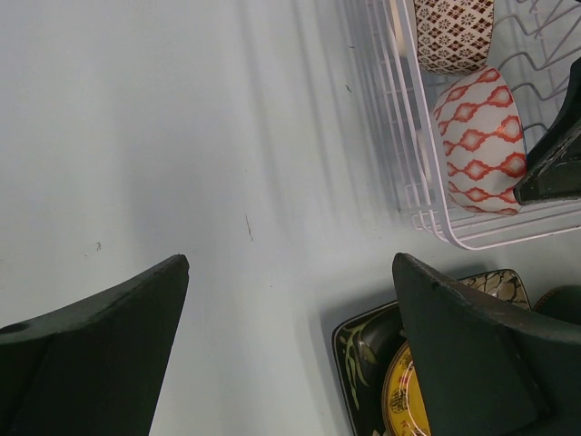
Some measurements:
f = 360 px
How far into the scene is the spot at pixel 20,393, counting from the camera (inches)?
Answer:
It's 2.4 inches away.
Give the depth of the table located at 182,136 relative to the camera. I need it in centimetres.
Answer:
I'd estimate 34.5 centimetres.
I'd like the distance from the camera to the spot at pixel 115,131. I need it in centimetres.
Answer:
I'd estimate 33.9 centimetres.
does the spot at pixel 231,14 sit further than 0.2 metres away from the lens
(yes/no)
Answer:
yes
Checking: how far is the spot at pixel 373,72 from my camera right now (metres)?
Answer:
Close to 0.366 metres.
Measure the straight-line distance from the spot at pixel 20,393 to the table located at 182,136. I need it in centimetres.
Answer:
Looks like 31.2 centimetres.
